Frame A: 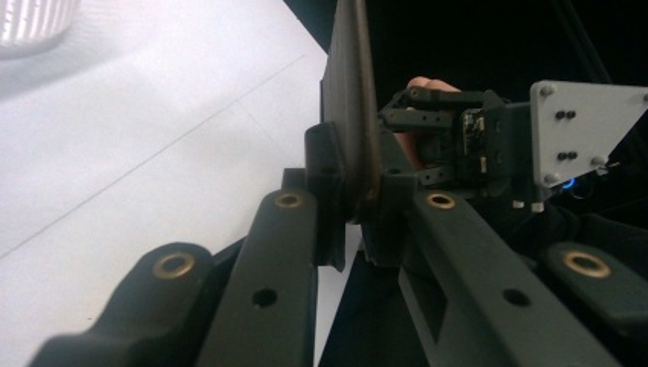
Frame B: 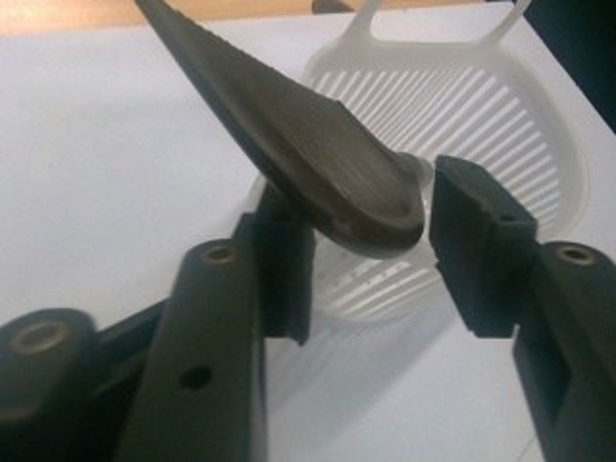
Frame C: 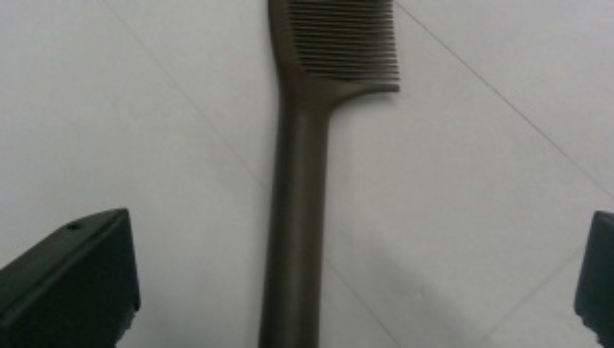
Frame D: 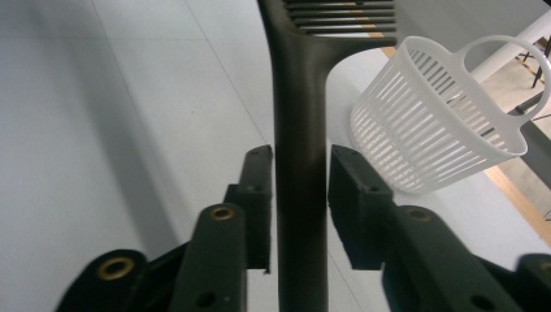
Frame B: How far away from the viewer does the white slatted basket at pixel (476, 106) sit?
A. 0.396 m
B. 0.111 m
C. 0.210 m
C. 0.210 m
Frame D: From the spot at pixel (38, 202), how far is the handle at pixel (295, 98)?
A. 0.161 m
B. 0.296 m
A. 0.161 m
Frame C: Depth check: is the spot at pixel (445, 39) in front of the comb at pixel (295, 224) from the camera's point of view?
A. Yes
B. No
B. No
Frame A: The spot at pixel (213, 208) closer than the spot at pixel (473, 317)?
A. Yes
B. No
B. No
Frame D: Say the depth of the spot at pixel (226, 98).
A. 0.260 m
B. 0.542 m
A. 0.260 m
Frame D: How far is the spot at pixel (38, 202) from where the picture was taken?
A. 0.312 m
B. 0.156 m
B. 0.156 m
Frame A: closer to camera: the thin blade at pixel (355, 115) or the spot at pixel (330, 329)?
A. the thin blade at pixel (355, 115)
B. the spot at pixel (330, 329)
A. the thin blade at pixel (355, 115)
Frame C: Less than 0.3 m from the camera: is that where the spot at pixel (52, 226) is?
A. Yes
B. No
A. Yes
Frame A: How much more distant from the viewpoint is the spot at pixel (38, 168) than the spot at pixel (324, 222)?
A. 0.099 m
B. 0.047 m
A. 0.099 m
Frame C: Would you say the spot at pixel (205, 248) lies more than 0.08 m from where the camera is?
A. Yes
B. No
A. Yes
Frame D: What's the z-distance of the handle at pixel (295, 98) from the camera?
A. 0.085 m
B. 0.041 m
A. 0.085 m
